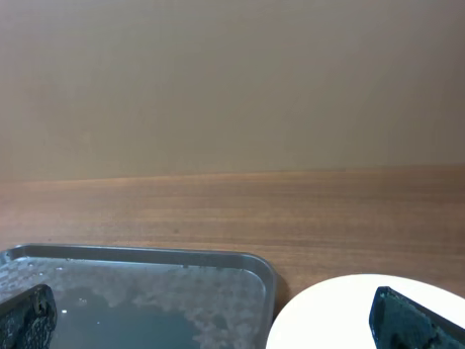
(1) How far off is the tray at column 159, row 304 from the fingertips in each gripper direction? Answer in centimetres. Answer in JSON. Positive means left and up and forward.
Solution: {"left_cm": 5.9, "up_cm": -19.4, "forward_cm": 19.0}
